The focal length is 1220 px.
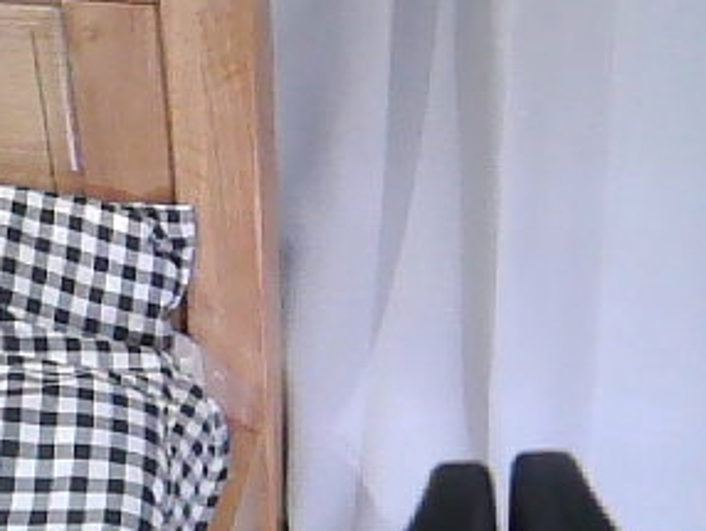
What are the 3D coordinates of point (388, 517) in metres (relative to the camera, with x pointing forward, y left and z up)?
(1.045, -0.031, -0.214)

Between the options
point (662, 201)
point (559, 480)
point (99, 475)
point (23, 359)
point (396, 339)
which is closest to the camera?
point (559, 480)

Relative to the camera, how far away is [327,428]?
1046 millimetres

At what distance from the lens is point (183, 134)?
867 millimetres

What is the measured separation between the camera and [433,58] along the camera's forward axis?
0.938 meters

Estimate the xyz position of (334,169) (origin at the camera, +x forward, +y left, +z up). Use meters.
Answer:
(0.983, 0.014, 0.077)

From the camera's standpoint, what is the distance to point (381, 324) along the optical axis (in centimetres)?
102.2

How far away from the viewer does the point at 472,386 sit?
3.280ft

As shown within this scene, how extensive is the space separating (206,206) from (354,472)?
0.291 meters

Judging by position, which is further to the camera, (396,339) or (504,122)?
(396,339)

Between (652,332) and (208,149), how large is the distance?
1.288ft

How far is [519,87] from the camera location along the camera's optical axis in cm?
87.7

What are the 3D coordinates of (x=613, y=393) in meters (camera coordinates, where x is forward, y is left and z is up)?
(1.017, -0.220, -0.109)

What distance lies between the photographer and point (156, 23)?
2.738 feet

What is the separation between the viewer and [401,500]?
1.042 m

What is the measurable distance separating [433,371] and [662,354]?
0.192 meters

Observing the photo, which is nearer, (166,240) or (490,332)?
(166,240)

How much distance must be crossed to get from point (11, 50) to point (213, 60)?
138 millimetres

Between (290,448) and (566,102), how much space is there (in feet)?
1.239

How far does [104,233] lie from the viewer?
886 mm

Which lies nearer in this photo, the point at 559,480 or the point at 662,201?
the point at 559,480

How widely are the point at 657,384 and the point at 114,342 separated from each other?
441 millimetres

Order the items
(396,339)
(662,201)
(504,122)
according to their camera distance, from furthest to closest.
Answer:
(396,339), (662,201), (504,122)
